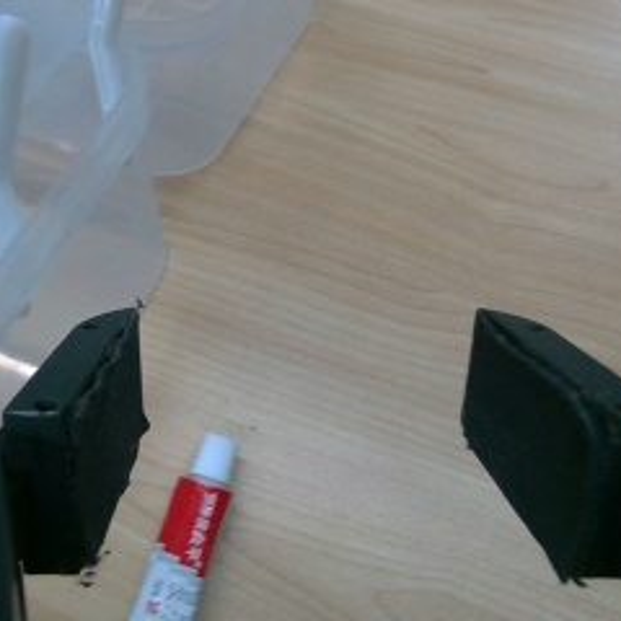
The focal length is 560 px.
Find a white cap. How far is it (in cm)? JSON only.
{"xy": [213, 467], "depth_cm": 20.8}
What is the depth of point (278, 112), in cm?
31.1
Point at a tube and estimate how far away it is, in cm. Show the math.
Position in the image: (205, 513)
Edges: (164, 524), (213, 540)
Apparent size = √((213 - 164)² + (540 - 524)²) = 52 px
Physical size ≈ 1.8 cm
Depth = focal length × physical size / apparent size = 560 × 1.8 / 52 = 19.4 cm
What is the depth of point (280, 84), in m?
0.321
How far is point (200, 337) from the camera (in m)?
0.246
